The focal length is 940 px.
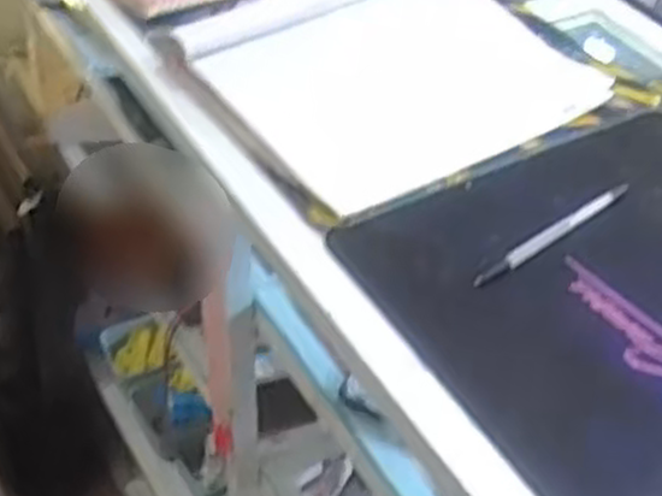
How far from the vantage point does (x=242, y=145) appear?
648 mm

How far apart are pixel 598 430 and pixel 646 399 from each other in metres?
0.038

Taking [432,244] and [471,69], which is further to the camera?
[471,69]

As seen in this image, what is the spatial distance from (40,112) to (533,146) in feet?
3.377

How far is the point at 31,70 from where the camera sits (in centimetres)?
151.1

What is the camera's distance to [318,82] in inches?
27.46

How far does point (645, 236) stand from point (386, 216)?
0.164 m

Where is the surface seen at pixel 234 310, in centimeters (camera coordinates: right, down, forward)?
(-8.3, 5.4, 81.2)

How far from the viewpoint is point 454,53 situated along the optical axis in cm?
72.9

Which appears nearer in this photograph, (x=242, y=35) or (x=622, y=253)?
(x=622, y=253)

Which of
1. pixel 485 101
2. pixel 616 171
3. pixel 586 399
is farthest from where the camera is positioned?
pixel 485 101

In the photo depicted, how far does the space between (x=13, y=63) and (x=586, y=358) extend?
4.169 feet

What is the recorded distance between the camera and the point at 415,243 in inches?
22.87

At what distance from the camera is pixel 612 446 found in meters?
0.474

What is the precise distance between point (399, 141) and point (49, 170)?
66.4cm

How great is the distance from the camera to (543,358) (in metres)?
0.514

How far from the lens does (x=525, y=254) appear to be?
566 millimetres

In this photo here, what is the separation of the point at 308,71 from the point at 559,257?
24.4 cm

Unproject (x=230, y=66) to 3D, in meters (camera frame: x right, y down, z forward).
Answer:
(-0.072, -0.131, 0.691)

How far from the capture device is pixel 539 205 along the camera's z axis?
23.69 inches

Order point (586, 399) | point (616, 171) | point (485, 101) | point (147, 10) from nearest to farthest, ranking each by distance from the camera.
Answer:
1. point (586, 399)
2. point (616, 171)
3. point (485, 101)
4. point (147, 10)

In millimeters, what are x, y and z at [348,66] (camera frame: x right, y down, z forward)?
(13, -135, 713)
